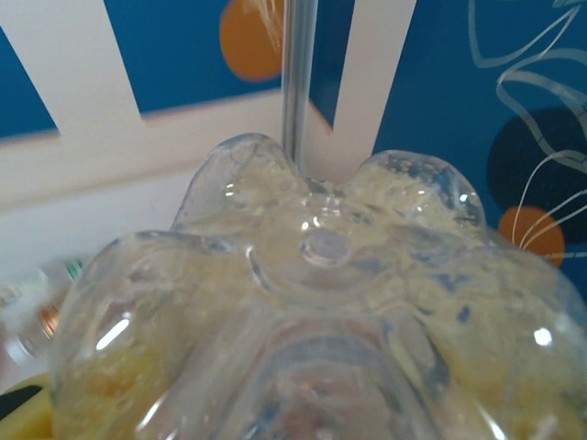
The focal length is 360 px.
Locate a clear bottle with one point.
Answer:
(321, 302)

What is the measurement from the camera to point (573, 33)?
0.234 meters

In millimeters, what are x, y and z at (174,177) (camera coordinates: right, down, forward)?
(-223, -81, 686)

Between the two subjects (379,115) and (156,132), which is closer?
(379,115)

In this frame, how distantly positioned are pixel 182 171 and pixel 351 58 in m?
0.381

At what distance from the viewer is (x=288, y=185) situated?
0.191 meters

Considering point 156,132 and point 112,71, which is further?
point 156,132

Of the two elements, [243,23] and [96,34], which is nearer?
[96,34]

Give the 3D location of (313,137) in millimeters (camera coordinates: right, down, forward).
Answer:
(40, -156, 677)

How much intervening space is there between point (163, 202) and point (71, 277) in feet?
0.662

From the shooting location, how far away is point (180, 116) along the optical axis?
62.3cm

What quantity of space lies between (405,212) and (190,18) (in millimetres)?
475

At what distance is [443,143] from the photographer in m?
0.367

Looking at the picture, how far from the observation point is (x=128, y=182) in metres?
0.670

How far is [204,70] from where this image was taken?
0.578m

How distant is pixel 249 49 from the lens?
581 millimetres

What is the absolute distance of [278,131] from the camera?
0.734 metres

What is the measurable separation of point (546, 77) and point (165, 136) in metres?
0.563
